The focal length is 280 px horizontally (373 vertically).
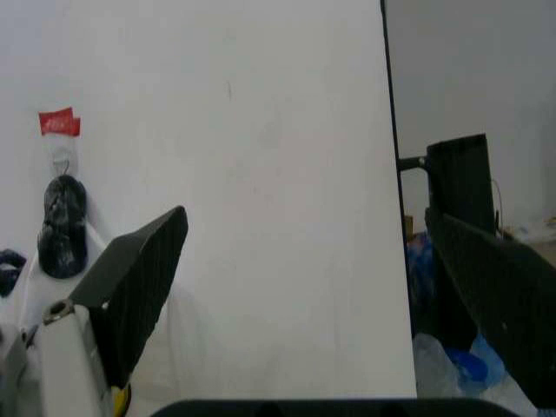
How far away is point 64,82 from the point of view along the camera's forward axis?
0.422 m

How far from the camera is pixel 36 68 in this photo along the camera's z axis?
1.379 ft

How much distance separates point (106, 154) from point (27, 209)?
136 mm

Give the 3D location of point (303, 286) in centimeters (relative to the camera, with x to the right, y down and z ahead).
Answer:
(4.3, 8.7, 42.7)

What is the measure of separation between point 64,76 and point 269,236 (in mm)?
357

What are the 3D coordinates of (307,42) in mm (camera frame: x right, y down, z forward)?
(49, -185, 417)

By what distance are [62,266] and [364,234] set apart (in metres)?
0.438

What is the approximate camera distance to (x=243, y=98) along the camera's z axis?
0.421 m

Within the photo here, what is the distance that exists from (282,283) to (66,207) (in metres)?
0.324

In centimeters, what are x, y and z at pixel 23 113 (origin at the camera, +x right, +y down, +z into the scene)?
(-37.6, -10.7, 42.1)

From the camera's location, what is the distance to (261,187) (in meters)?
0.423

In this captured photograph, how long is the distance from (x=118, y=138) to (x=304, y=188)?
0.934 feet

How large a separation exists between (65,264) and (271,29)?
0.392 metres

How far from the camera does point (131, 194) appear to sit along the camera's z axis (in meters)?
0.424

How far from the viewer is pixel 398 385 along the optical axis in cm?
43.3

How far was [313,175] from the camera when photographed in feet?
1.386

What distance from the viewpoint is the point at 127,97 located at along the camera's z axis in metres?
0.423

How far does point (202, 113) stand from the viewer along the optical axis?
42.2 centimetres
